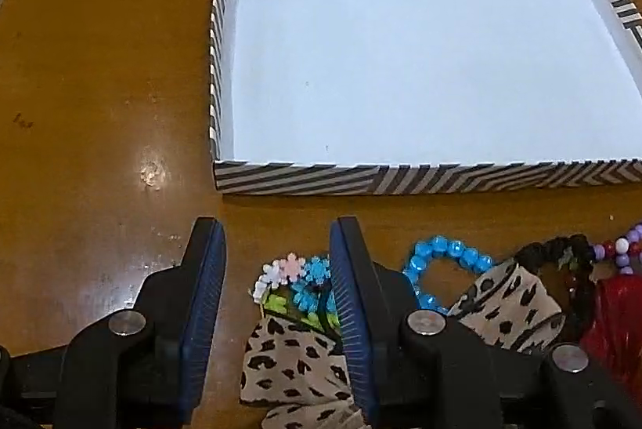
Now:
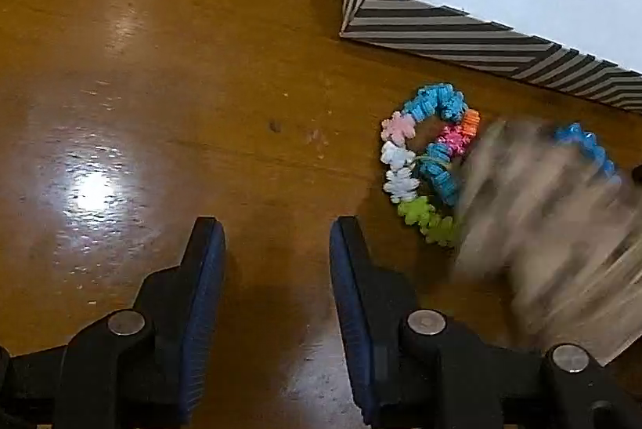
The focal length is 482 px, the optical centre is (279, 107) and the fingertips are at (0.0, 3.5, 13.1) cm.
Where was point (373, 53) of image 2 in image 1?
[249, 200]
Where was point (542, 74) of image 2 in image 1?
[394, 187]
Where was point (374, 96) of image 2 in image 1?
[255, 235]
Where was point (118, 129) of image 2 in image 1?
[81, 286]
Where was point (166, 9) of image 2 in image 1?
[102, 194]
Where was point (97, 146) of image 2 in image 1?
[70, 298]
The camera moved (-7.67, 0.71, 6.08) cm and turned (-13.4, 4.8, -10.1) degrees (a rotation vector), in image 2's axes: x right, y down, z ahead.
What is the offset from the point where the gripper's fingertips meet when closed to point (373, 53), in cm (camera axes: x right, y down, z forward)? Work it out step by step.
Same point in image 1: (249, 200)
Lens distortion: small
Without the rotation = (249, 200) rotated by (13.4, -4.8, 10.1) degrees = (203, 77)
Shift in x = 203 - 373 = -170 px
Pixels from centre = 203 - 279 = -76 px
Depth = (focal length * move right - pixels from centre * move ahead) / shift = (482 * (-7.67) - (-76) * 6.08) / (-170) = (-3696.94 - (-462.08)) / (-170) = -3234.86 / (-170) = 19.0 cm
Right of the camera = (x - centre x) * depth / focal length = (373 - 279) * 19.0 / 482 = 3.7 cm
Down from the camera = (y - centre y) * depth / focal length = (53 - 107) * 19.0 / 482 = -2.1 cm
Offset = (right, down, depth) - fingertips = (3.7, -2.1, 19.0) - (0.0, 3.5, 13.1) = (3.7, -5.6, 5.9) cm
Would closing now pinch that exact spot? no
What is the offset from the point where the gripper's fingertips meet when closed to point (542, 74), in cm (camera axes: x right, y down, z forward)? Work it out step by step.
Same point in image 1: (394, 187)
Lens distortion: too large to triangulate
Estimated depth ≈ 18.6 cm
Right of the camera ≈ 11.4 cm
Down from the camera ≈ -1.5 cm
Offset = (right, down, depth) - fingertips = (11.4, -1.5, 18.6) - (0.0, 3.5, 13.1) = (11.4, -5.0, 5.5) cm
Would closing now pinch that exact spot? no
